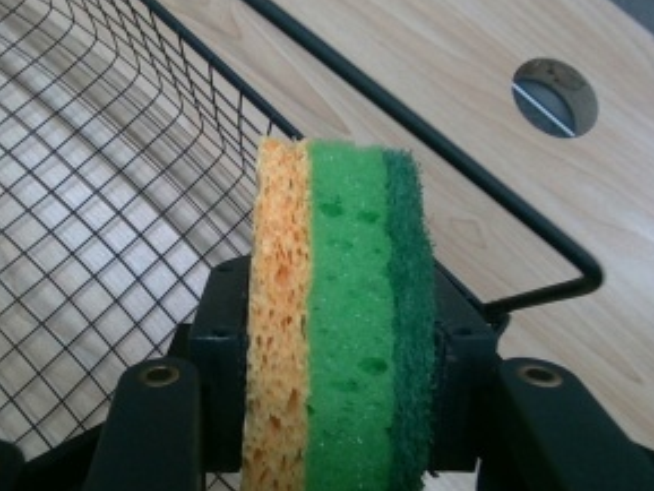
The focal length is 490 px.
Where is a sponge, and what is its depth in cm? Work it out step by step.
Position in the image: (342, 259)
Opposite edges: (250, 335), (433, 345)
Size in the image = √((433 − 250)² + (345 − 335)²) = 183 px
True size ≈ 2.6 cm
Depth = focal length × true size ÷ size in the image = 490 × 2.6 ÷ 183 = 7.0 cm
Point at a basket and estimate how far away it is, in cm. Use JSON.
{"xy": [26, 213], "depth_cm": 20.1}
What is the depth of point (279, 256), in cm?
7.2
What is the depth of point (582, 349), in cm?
22.1
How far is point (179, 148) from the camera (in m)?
0.216
